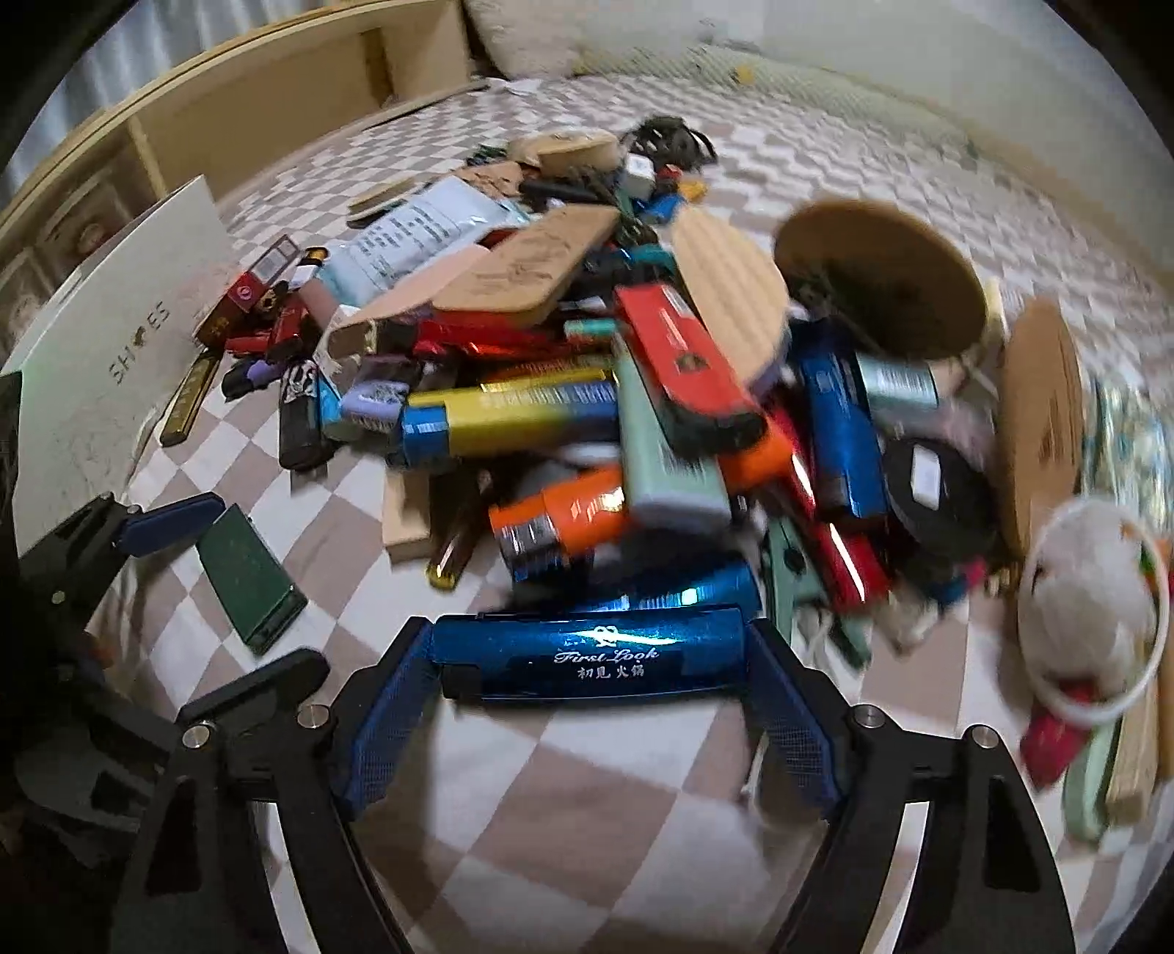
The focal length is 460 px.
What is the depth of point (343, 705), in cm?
7.3
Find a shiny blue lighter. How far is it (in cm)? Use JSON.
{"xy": [499, 657], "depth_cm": 10.3}
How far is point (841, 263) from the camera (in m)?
0.136
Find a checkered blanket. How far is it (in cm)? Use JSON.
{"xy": [519, 829], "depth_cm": 9.3}
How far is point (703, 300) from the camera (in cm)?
12.4
